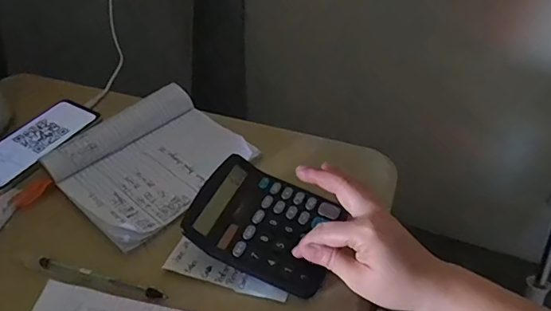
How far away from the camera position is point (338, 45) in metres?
1.157

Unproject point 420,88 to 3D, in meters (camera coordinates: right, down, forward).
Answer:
(0.358, -0.164, 1.150)

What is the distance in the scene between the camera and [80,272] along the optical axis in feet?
1.466

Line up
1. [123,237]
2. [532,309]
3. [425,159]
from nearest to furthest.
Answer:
[532,309] → [123,237] → [425,159]

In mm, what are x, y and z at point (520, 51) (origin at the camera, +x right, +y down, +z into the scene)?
(495, -210, 944)

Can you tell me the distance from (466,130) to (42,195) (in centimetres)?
97.5

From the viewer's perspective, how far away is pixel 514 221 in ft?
4.014

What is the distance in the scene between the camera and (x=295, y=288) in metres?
0.432

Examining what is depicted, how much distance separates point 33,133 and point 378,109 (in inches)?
34.05

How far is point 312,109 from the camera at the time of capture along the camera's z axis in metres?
1.260

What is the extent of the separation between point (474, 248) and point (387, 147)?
0.378 meters

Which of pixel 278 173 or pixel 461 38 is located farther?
pixel 461 38

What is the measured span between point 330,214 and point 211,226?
12.4 centimetres

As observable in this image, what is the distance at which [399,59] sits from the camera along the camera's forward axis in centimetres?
112.9

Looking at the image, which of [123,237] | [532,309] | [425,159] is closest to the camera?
[532,309]

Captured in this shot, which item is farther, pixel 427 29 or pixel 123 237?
pixel 427 29

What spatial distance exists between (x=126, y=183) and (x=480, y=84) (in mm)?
850

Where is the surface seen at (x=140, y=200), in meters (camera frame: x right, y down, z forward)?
(-0.149, 0.050, 0.517)

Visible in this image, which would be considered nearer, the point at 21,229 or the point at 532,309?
the point at 532,309

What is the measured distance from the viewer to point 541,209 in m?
1.170

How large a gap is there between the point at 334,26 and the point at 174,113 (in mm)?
647

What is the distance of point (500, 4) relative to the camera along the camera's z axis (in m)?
0.888

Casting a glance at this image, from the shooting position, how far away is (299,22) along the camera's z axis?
3.730 ft
